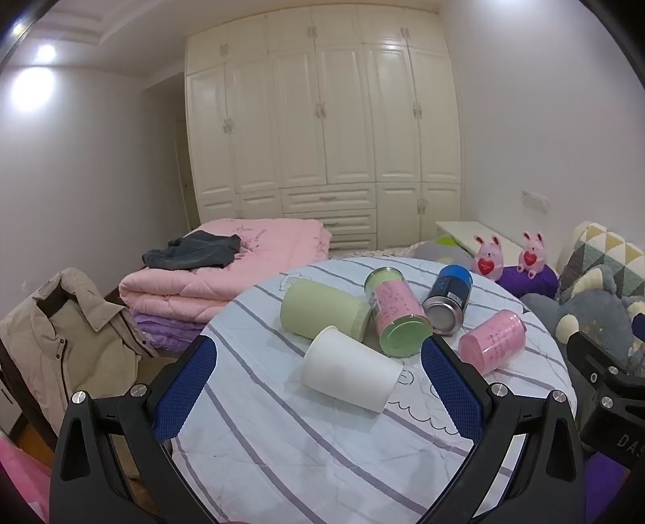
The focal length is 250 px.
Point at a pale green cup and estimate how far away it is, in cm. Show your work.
Location: (312, 306)
Endpoints: (283, 300), (365, 327)
Span in pixels = sqrt((365 - 283)^2 + (327 - 300)^2) = 86 px
True span: about 10.7 cm
Depth = focal length * true span / span in pixels = 250 * 10.7 / 86 = 31.1 cm
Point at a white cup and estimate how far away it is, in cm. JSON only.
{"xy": [341, 368], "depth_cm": 20.6}
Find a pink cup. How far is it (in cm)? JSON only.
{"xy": [498, 341], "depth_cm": 20.2}
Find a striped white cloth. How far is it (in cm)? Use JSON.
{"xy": [267, 450], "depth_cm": 17.4}
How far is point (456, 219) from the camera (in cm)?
193.0
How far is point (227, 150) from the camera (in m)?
1.813
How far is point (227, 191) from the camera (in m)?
1.957
